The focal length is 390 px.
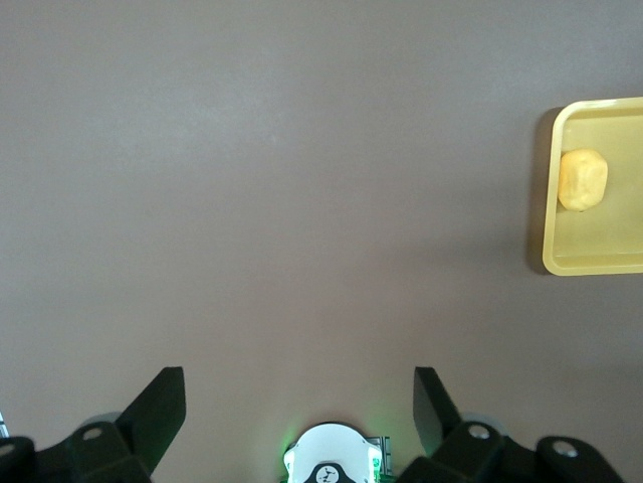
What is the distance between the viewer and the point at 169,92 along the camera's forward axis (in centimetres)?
59.6

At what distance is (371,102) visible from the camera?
585 mm

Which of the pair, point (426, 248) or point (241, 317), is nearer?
point (426, 248)

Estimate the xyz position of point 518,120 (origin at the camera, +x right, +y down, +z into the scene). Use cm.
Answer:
(29.2, -18.8, 58.0)

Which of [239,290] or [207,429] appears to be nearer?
[239,290]

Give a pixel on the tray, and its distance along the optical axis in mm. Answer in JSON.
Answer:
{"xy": [592, 265], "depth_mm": 614}

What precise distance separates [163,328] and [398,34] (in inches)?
24.40

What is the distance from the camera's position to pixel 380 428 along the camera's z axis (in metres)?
0.72

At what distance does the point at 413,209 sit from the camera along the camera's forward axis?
0.62 m

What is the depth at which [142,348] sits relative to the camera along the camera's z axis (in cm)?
71.2

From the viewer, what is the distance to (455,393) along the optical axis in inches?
27.45

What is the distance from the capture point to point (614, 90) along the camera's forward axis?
563 mm

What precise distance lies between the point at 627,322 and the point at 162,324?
80.0 centimetres

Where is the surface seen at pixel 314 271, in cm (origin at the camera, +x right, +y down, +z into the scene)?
(-1.6, 4.3, 65.6)

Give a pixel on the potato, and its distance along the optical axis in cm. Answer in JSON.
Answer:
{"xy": [582, 180], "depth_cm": 56.2}

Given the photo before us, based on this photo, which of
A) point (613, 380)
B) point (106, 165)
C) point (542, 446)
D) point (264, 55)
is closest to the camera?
point (542, 446)

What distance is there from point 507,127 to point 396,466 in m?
0.64

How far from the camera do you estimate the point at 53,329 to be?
71.2 centimetres

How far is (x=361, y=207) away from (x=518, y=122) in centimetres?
26.8
